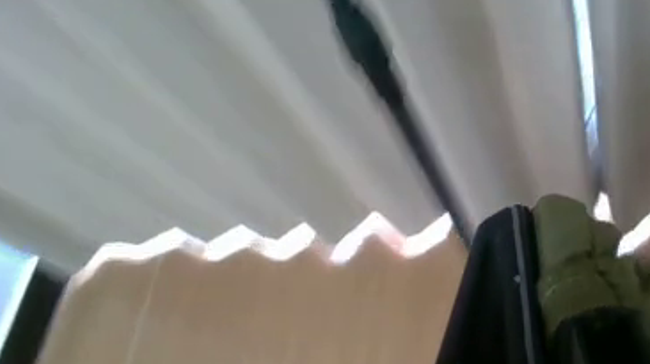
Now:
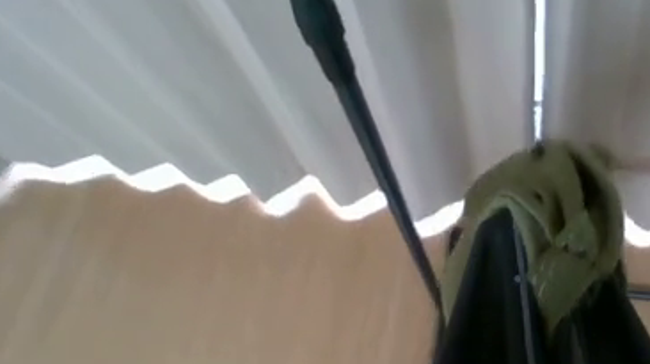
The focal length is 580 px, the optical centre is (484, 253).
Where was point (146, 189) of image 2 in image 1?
[220, 252]
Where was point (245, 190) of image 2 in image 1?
[315, 238]
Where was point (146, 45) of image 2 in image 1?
[207, 112]
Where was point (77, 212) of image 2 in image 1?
[160, 282]
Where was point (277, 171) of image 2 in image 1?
[343, 212]
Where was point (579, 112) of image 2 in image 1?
[635, 114]
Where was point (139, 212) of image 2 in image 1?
[216, 275]
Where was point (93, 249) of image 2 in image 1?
[177, 316]
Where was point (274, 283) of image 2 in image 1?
[348, 328]
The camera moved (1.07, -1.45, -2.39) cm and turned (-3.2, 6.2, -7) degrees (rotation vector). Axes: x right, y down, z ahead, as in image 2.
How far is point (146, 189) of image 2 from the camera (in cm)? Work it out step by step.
Match in image 1: (220, 252)
Lens distortion: small
With the camera's turn undone = (220, 252) rotated by (3.2, -6.2, 7) degrees = (143, 180)
Parallax in y = 180 − 189 = -9 px, too small to triangulate
Estimated depth ≈ 131.6 cm
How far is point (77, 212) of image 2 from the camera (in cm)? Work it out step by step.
Match in image 1: (160, 282)
Lens distortion: small
With the camera's turn undone = (160, 282) rotated by (3.2, -6.2, 7) degrees = (73, 204)
Parallax in y = 204 − 212 = -8 px, too small to triangulate
Estimated depth ≈ 131.1 cm
